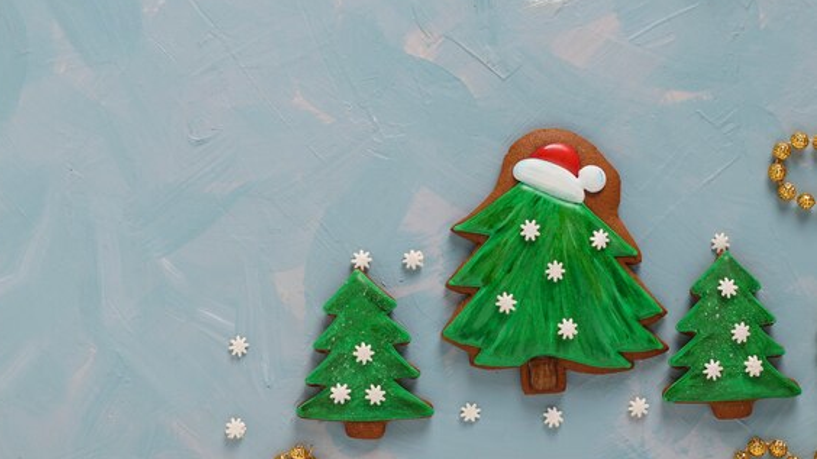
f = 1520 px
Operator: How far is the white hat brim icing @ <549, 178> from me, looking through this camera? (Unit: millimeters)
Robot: 660 millimeters
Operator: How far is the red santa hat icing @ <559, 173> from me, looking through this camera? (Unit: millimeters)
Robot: 660 millimeters
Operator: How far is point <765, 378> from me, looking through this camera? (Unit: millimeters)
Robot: 676 millimeters
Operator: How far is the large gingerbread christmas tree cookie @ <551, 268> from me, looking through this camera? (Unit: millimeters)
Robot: 663 millimeters
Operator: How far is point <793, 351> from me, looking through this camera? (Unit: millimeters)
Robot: 690 millimeters
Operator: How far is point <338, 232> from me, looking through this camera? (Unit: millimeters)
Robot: 677 millimeters
